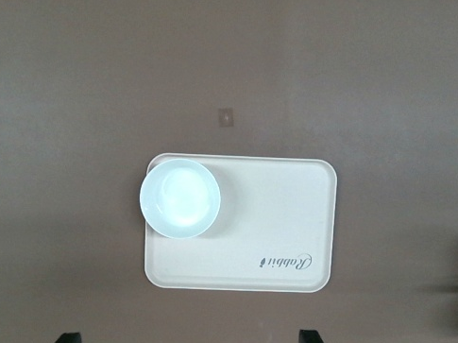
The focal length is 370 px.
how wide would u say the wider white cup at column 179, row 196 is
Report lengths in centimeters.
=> Close to 12.0 cm.
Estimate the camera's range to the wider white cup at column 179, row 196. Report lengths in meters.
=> Approximately 0.576 m.
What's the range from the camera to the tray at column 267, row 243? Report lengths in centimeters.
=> Roughly 60.4 cm.
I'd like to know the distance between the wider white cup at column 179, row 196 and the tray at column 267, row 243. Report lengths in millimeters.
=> Roughly 164 mm.
